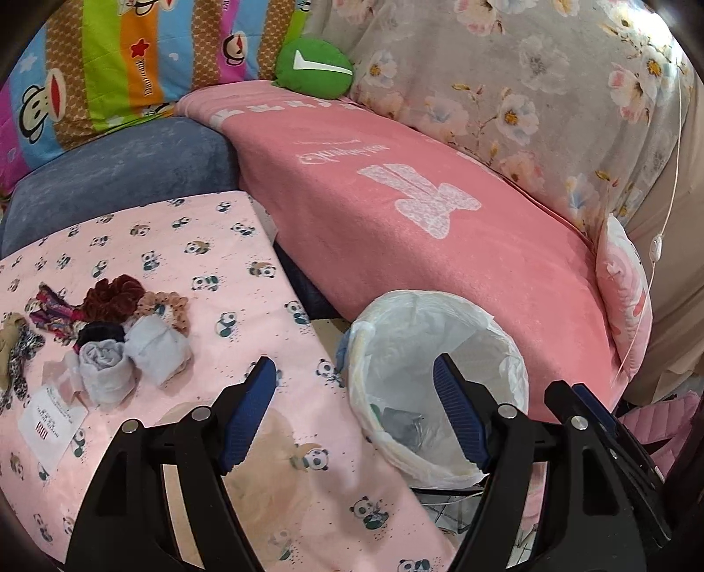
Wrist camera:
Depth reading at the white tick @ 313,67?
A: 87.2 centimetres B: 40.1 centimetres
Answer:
A
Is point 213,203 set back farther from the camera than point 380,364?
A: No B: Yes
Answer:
A
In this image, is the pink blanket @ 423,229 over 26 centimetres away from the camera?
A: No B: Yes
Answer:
B
